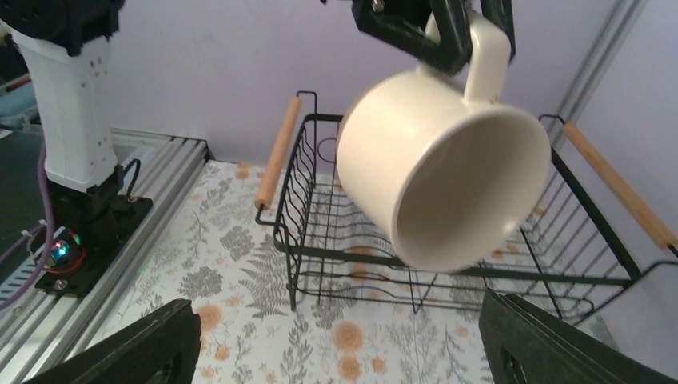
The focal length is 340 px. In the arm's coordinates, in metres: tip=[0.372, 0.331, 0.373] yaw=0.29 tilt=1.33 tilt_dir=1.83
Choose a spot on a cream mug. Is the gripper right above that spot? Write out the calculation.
Cream mug: at (408, 147)
Going straight down, the gripper lands: below the picture
Gap right in the picture ≈ 0.023 m
Gap up in the picture ≈ 0.071 m
Picture right, in the arm's axes = (cos(yaw), sin(yaw)) = (cos(0.29), sin(0.29)) = (0.958, 0.286)
Picture up, in the arm's axes = (-sin(yaw), cos(yaw)) = (-0.286, 0.958)
Move = gap right · picture right + gap up · picture up = 0.023 · (0.958, 0.286) + 0.071 · (-0.286, 0.958) = (0.002, 0.075) m
New position = tip + move = (0.372, 0.331) + (0.002, 0.075) = (0.374, 0.406) m
Distance to move = √(0.002² + 0.075²) = 0.075 m
Lined up (within 0.02 m)? 0.075 ≥ 0.02, so no
